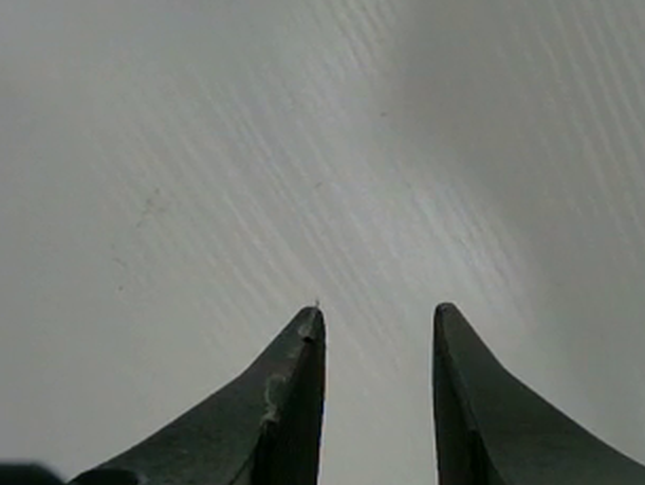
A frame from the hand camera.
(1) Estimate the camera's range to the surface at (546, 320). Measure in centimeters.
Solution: 23.2 cm or so.
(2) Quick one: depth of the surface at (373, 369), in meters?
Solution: About 0.250 m.
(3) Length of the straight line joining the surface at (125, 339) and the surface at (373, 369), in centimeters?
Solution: Roughly 7.8 cm.
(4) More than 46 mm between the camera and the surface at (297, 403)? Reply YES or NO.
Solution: YES
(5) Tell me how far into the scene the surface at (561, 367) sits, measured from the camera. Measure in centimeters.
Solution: Somewhere near 23.7 cm.
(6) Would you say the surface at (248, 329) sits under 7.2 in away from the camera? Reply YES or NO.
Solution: NO
